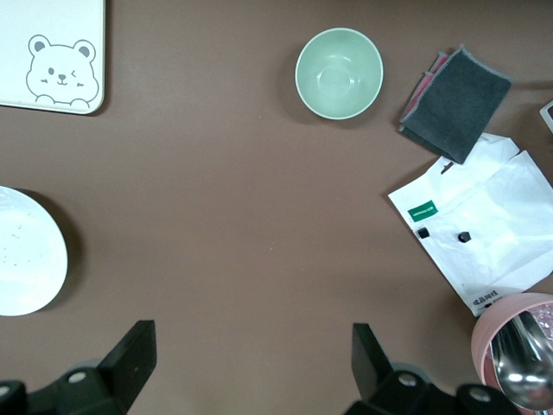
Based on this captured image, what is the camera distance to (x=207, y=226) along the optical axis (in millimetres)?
562

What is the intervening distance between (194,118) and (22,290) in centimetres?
43.1

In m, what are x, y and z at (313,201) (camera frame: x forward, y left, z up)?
(0.548, -0.056, 0.011)

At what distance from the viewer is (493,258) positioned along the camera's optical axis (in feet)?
1.80

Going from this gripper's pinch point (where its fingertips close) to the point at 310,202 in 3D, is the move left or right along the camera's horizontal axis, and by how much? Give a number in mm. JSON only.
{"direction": "right", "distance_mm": 63}

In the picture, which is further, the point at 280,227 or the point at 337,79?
the point at 280,227

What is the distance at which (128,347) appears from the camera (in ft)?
0.41

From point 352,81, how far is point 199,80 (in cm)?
23.5

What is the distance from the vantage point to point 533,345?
512 millimetres

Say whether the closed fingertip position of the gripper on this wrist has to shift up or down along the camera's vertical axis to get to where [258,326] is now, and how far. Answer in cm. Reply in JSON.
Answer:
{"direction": "down", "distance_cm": 14.9}

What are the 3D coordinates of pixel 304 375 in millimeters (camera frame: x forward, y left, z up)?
(607, -47, -304)

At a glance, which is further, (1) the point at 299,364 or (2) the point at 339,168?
(1) the point at 299,364

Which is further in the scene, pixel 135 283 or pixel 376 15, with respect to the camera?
pixel 135 283

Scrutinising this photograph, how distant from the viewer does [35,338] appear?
24.16 inches

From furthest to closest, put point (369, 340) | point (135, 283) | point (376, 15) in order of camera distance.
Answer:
point (135, 283) → point (376, 15) → point (369, 340)

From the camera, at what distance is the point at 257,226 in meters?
0.56

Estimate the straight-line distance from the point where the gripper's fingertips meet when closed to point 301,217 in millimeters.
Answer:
395

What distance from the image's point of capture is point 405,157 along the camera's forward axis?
52.9cm

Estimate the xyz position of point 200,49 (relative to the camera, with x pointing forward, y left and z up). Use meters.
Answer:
(0.512, 0.121, 0.245)

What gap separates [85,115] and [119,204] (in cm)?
15.2

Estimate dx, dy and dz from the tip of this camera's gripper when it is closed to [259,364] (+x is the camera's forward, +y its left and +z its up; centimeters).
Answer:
(44.2, 2.4, -22.3)

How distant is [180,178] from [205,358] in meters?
0.33

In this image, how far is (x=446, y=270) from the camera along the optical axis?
0.56 metres

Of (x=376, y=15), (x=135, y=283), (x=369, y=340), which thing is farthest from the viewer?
(x=135, y=283)

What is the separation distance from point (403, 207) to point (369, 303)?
0.17m

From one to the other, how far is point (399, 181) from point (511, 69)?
0.759 ft

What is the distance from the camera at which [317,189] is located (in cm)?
54.4
